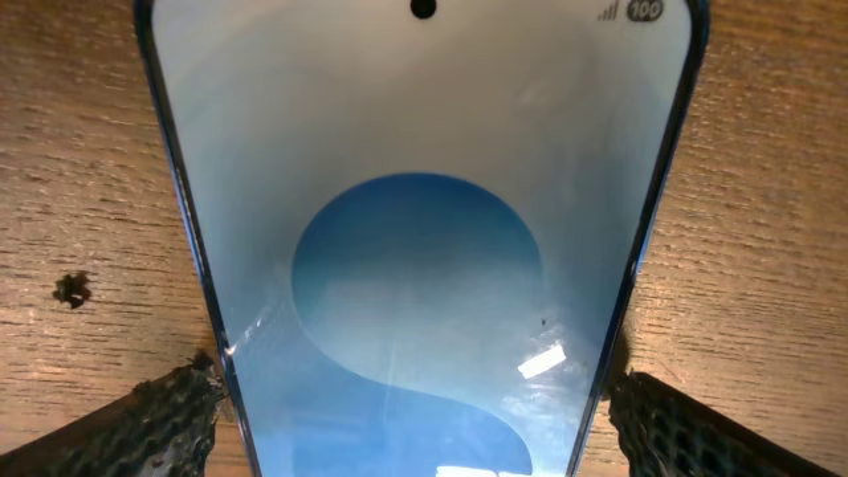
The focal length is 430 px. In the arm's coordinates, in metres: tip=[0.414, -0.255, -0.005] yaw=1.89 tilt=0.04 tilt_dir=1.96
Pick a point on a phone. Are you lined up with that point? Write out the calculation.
Phone: pixel (419, 143)
Where the gripper would land: (420, 391)
Error right in the image ≈ 0.000 m
Error up in the image ≈ 0.056 m
Image right, in the arm's axes = (cos(yaw), sin(yaw)) = (cos(1.89), sin(1.89)) = (-0.314, 0.949)
Image up, in the arm's axes = (-sin(yaw), cos(yaw)) = (-0.949, -0.314)
Move = error right × image right + error up × image up = 0.000 × (-0.314, 0.949) + 0.056 × (-0.949, -0.314) = (-0.053, -0.018) m
Target = tip + move = (0.414, -0.255) + (-0.053, -0.018) = (0.361, -0.273) m
Distance to move = √((-0.053)² + (-0.018)²) = 0.056 m
Lined up (within 0.02 m)? 0.056 ≥ 0.02, so no
